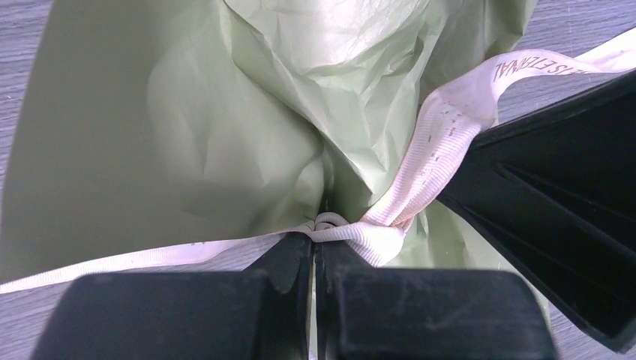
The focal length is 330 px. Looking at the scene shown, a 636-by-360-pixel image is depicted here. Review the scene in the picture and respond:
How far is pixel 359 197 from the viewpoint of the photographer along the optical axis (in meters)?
0.108

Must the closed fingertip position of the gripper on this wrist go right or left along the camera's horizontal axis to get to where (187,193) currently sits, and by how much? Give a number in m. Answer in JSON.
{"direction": "left", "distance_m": 0.060}

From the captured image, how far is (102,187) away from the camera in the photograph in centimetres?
14.9

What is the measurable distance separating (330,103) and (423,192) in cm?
4.1

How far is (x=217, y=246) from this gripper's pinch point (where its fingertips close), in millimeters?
53

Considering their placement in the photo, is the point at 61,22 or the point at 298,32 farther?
the point at 61,22

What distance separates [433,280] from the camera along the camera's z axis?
0.111ft

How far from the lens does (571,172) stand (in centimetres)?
8.7

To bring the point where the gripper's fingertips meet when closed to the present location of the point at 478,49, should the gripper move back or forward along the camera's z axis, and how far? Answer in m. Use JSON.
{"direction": "forward", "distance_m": 0.029}

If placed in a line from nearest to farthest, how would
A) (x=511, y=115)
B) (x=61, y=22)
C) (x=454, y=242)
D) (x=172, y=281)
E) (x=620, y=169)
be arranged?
(x=172, y=281)
(x=620, y=169)
(x=61, y=22)
(x=454, y=242)
(x=511, y=115)

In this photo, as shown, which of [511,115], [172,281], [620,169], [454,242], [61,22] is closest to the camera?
[172,281]

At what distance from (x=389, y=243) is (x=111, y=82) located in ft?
0.450

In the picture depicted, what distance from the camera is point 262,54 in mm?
92

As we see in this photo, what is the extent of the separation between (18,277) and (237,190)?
0.109 m

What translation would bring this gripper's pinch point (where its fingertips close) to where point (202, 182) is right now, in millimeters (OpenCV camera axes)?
(-53, -18, 6)

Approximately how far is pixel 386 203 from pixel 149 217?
11.5 cm

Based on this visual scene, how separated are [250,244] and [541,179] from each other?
133 millimetres

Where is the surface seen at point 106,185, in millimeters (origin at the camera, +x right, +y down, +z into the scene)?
(-98, 2, 149)

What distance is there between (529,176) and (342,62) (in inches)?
2.52

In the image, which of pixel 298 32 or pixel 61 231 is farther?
pixel 61 231

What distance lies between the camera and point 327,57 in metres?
0.089

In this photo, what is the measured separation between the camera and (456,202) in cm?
11.7

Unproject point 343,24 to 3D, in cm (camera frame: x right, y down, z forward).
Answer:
(0.7, -4.3, 8.8)

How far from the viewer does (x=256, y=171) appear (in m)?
0.143

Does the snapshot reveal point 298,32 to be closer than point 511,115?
Yes

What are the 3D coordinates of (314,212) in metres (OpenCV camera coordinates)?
(-0.001, 0.013, 0.135)

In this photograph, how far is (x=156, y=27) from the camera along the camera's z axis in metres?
0.142
